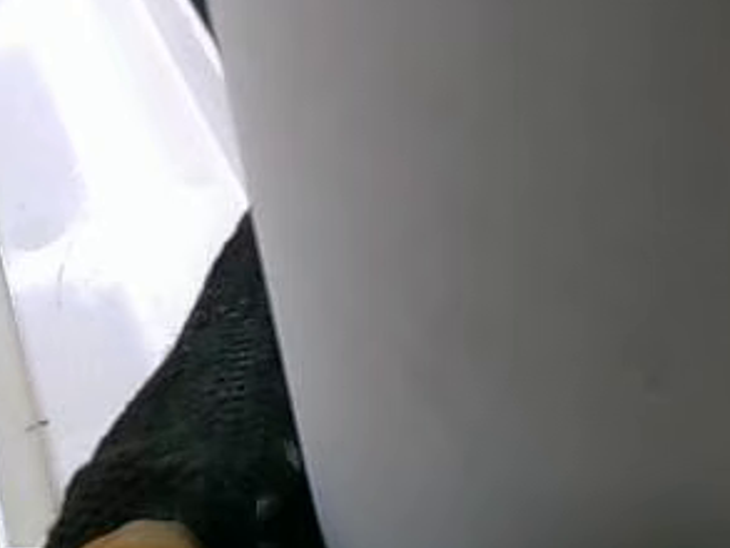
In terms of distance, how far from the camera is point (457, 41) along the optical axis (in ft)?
0.188

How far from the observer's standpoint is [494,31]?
0.189ft

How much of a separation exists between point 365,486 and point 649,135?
0.027 metres

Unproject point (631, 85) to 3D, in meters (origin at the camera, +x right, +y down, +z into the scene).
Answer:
(0.016, -0.011, 0.057)

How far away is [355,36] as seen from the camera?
0.060 meters

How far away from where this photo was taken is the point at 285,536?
63 mm

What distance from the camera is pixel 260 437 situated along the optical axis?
6.4 cm

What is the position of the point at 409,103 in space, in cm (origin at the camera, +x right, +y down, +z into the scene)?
(0.3, -1.0, 6.0)

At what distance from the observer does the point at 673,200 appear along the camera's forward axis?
59 millimetres

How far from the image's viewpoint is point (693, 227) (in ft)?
0.193

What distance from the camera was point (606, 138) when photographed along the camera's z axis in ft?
0.196

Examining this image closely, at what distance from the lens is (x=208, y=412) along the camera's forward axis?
0.066m

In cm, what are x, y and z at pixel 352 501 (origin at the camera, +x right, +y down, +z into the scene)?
(-0.1, 1.3, 6.1)
